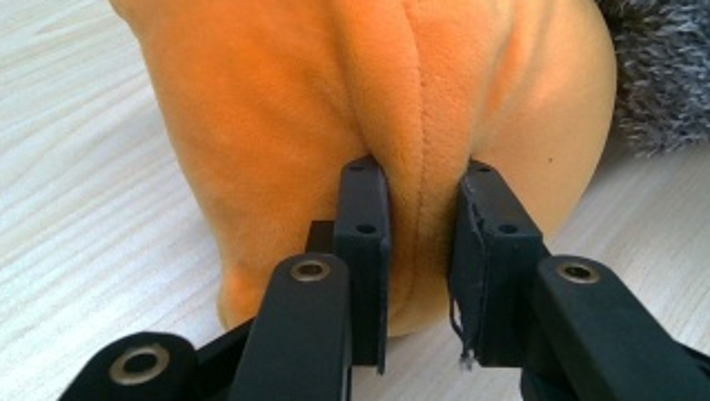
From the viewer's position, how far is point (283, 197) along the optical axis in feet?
0.359

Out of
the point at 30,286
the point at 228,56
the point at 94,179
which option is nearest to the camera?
the point at 228,56

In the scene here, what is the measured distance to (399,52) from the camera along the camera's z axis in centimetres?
8.6

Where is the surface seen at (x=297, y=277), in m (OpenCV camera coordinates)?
(-0.008, 0.011, 0.071)

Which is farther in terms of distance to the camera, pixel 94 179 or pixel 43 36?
pixel 43 36

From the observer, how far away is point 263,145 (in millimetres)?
104

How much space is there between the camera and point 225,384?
0.067m

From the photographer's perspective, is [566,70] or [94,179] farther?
[94,179]

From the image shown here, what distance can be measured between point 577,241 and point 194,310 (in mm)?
133

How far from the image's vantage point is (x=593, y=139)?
0.395 ft

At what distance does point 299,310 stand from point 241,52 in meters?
0.058

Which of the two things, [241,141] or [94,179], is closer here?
[241,141]

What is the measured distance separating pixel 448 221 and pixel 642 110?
4.00 inches

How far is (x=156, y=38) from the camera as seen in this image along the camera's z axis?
0.364 ft

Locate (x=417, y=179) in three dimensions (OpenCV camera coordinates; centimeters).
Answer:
(1.2, -0.4, 9.3)

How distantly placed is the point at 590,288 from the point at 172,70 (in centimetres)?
9.4

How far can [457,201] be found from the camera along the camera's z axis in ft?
0.308

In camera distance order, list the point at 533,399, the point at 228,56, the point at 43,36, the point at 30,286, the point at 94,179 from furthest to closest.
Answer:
the point at 43,36 → the point at 94,179 → the point at 30,286 → the point at 228,56 → the point at 533,399

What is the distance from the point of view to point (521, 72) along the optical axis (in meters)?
0.096

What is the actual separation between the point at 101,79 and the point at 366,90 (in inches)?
6.58

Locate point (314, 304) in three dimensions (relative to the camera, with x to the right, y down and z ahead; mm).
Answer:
(-5, 14, 65)

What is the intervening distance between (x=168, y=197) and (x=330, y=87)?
0.105 meters

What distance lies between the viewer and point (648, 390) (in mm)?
50
